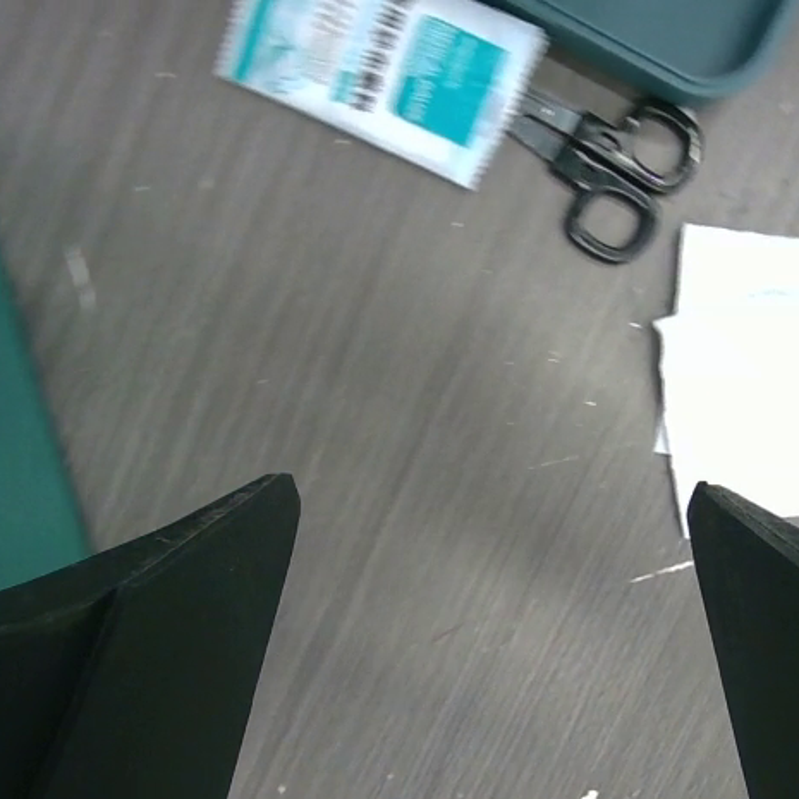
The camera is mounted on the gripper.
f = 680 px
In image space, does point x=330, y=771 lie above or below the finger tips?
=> In the shot, point x=330, y=771 is below the finger tips.
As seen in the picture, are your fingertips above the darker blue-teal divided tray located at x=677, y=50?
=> No.
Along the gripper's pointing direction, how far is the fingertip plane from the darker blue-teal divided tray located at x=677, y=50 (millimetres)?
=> Close to 184 millimetres.
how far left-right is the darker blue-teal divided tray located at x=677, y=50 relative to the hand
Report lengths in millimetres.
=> Probably 68 millimetres to the right.
